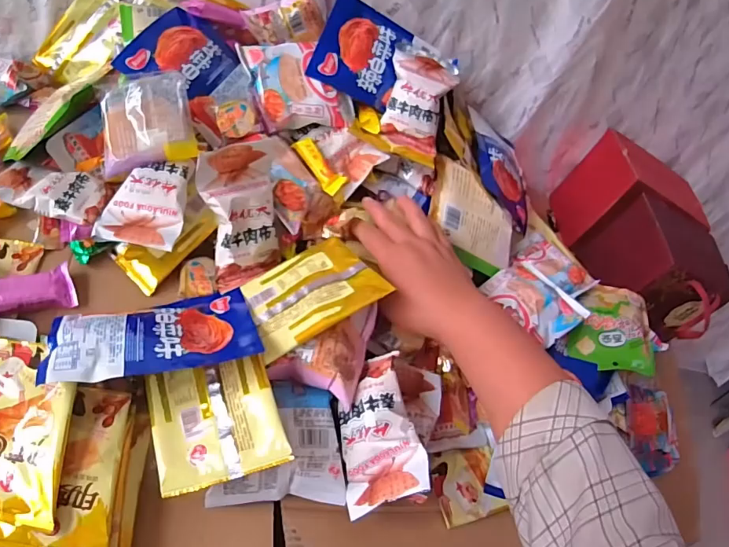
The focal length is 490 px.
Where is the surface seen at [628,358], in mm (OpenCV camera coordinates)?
(335, 93, 530)

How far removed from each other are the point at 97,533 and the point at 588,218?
77.8cm

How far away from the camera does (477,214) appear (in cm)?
56.2

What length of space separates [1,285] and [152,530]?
0.844 feet

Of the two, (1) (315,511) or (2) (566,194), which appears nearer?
(1) (315,511)

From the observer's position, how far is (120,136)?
0.406 m

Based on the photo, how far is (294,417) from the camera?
1.255 feet

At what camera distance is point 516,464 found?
1.044ft

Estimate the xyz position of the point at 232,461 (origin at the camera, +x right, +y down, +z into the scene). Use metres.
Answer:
(-0.092, 0.137, 0.324)

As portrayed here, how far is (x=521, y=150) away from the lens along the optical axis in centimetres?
74.9

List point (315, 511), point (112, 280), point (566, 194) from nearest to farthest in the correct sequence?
point (315, 511)
point (112, 280)
point (566, 194)

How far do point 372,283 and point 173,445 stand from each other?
0.688 feet

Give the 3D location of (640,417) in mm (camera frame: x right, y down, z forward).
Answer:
(405, 185, 585)

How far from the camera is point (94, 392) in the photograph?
1.112 feet

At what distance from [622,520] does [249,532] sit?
28.6 centimetres

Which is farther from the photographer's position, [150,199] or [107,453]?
[150,199]

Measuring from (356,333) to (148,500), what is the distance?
229 millimetres

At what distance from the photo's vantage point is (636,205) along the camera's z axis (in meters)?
0.639

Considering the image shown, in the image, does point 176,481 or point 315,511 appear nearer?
point 176,481

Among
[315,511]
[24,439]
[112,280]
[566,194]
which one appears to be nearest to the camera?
[24,439]

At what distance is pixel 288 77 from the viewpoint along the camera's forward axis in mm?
500

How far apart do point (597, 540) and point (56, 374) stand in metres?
0.390

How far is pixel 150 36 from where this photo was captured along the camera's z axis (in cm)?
44.2
